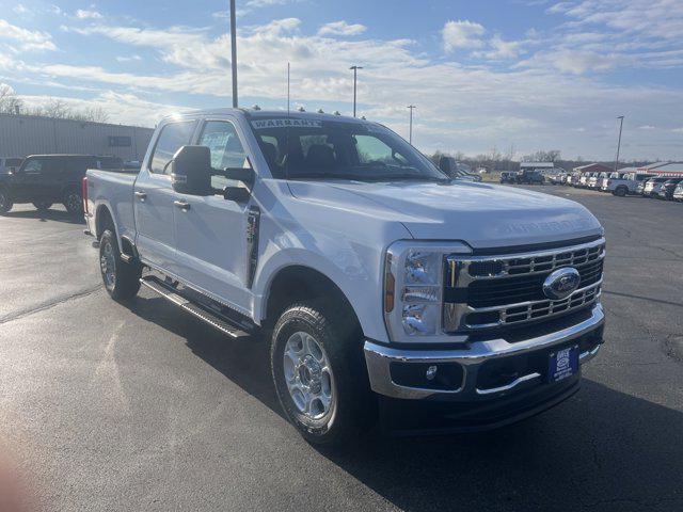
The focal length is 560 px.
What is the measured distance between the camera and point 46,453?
3455mm

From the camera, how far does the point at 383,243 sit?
288 cm

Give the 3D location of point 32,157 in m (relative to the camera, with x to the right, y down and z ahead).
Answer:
(-9.95, -3.18, 18.16)

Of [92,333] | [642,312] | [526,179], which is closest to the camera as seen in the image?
[92,333]

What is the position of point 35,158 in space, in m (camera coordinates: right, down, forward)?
(-9.79, -3.13, 18.06)

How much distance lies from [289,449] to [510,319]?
63.3 inches

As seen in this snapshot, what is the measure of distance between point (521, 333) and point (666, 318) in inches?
180

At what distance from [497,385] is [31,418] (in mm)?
3138

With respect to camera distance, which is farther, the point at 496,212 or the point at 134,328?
the point at 134,328

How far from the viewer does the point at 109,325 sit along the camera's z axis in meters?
6.03

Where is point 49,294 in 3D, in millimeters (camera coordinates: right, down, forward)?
(-3807, 508, 7355)

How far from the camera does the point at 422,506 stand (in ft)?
9.86

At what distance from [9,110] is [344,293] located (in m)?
61.4

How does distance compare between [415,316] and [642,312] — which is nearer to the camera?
[415,316]

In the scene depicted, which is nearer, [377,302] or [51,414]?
[377,302]

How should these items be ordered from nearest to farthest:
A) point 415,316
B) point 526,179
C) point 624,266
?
point 415,316 < point 624,266 < point 526,179

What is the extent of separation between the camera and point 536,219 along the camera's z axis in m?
3.23

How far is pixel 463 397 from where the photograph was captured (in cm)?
289

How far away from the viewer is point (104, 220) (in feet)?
23.3

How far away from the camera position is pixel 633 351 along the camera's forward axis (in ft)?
18.0

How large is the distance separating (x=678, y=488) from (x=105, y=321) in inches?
214

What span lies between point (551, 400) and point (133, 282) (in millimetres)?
5165

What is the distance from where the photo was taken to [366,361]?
9.77 feet
